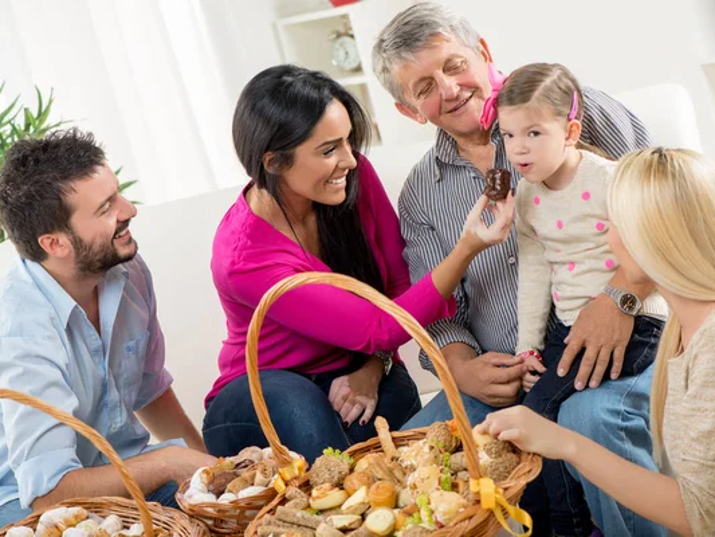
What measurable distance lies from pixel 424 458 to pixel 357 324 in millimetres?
640

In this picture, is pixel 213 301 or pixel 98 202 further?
pixel 213 301

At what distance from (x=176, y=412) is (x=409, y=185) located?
768mm

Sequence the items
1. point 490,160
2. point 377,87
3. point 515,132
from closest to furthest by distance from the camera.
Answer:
point 515,132 → point 490,160 → point 377,87

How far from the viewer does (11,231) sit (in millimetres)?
2095

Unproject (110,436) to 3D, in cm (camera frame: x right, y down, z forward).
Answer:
(-54, 37, 216)

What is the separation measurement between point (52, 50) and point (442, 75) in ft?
8.03

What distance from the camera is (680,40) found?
285 cm

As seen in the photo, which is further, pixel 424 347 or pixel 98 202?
pixel 98 202

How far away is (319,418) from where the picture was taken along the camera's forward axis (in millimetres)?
2026

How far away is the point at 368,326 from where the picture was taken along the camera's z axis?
2047 mm

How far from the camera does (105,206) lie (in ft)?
6.89

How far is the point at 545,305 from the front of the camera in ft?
6.43

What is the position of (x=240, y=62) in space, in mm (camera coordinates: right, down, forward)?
(-513, -905, 4375)

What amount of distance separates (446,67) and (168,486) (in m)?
1.06

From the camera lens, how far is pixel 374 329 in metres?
2.04

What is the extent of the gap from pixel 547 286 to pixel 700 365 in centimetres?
66

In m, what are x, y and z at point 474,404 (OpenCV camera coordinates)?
(0.24, 0.28, 2.05)

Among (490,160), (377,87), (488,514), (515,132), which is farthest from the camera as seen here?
(377,87)

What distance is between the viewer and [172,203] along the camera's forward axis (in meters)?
2.51

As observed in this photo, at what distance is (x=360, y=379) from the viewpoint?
2180mm

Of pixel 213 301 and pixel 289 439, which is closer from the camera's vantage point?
pixel 289 439

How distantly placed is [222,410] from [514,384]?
24.8 inches
